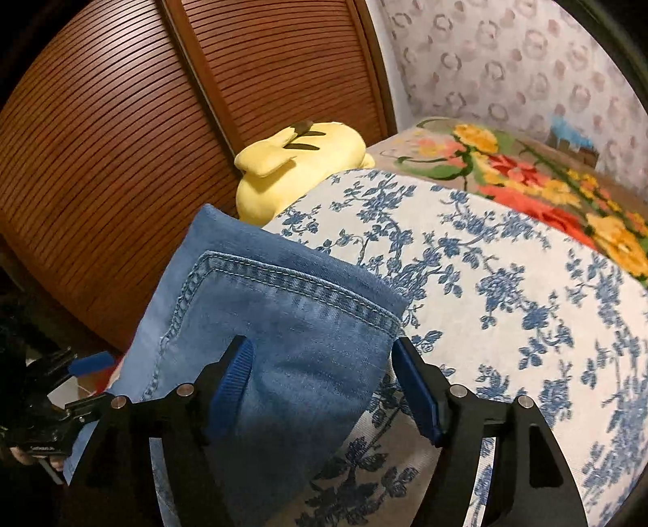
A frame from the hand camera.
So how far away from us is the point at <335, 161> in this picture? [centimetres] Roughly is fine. 56cm or so.
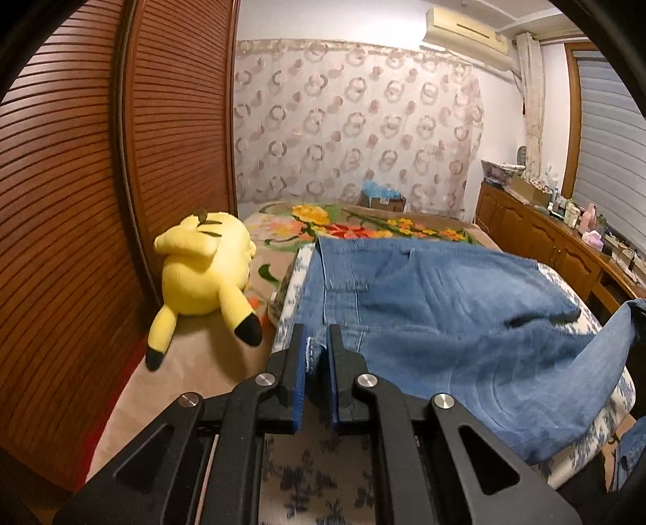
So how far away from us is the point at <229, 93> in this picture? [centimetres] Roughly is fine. 90cm or so.
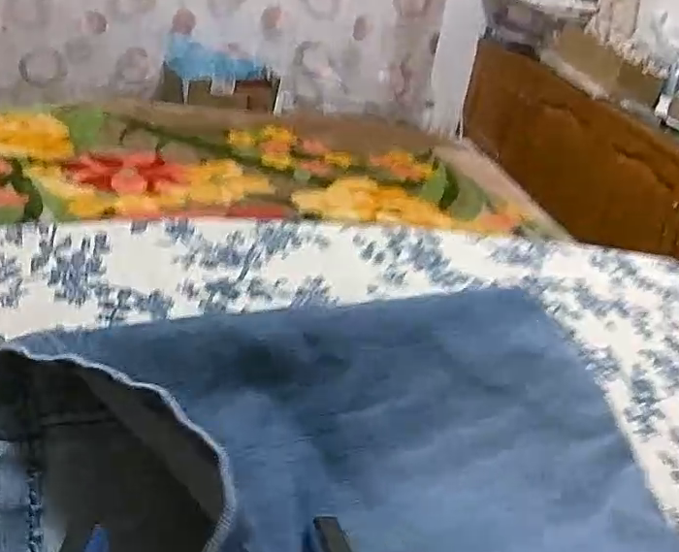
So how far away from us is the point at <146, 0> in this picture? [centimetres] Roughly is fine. 172cm or so.
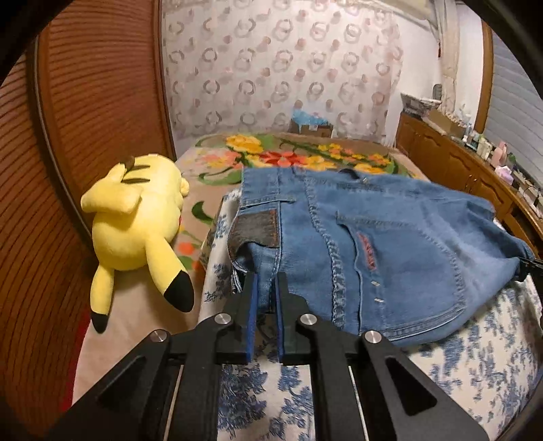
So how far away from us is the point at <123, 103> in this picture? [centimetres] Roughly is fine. 53cm or so.
